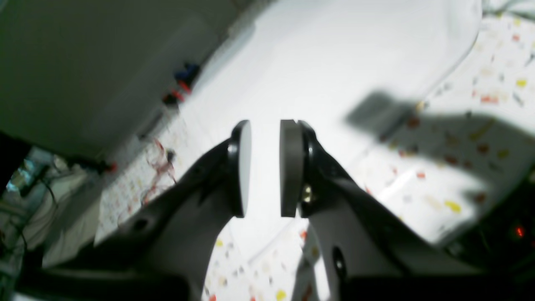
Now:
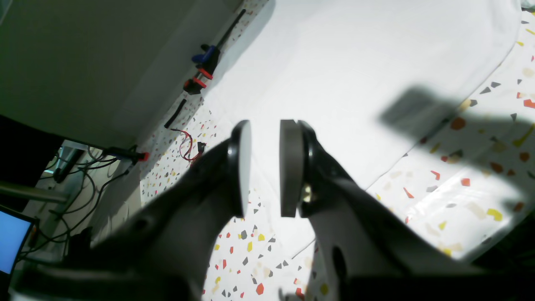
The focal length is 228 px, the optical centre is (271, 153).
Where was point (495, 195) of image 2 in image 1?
[453, 187]
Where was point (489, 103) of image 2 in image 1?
[441, 104]
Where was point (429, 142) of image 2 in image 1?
[388, 140]
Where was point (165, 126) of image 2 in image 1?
[139, 137]
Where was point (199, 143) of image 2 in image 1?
[169, 153]
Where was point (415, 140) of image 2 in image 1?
[375, 139]
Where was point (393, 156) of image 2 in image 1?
[354, 153]
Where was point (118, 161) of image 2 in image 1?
[83, 172]
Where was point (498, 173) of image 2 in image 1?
[453, 165]
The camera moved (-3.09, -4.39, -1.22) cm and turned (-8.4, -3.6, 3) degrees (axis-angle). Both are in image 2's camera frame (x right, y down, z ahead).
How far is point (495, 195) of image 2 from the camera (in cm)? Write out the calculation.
In image 1: (453, 187)
Lens distortion: small
Without the rotation = (453, 187) rotated by (8.4, 3.6, -3) degrees = (477, 144)
Disparity in y = 144 - 195 = -51 px
Pixels from centre = 144 - 153 = -9 px
Depth = (focal length * move down - pixels from centre * move ahead) / disparity = (228 * (-4.39) - (-9) * (-1.22)) / (-51) = (-1000.92 - 10.98) / (-51) = -1011.9 / (-51) = 19.8 cm
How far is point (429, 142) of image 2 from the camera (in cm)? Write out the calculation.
In image 1: (388, 140)
Lens distortion: small
Without the rotation = (388, 140) rotated by (8.4, 3.6, -3) degrees = (408, 98)
Disparity in y = 98 - 142 = -44 px
Pixels from centre = 98 - 153 = -55 px
Depth = (focal length * move down - pixels from centre * move ahead) / disparity = (228 * (-4.39) - (-55) * (-1.22)) / (-44) = (-1000.92 - 67.1) / (-44) = -1068.02 / (-44) = 24.3 cm
